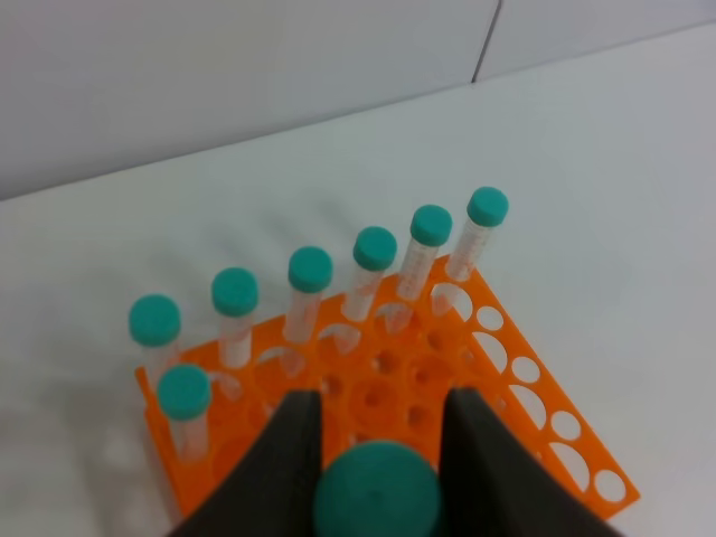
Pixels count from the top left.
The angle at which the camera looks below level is 52 degrees.
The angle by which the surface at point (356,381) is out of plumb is 81 degrees.
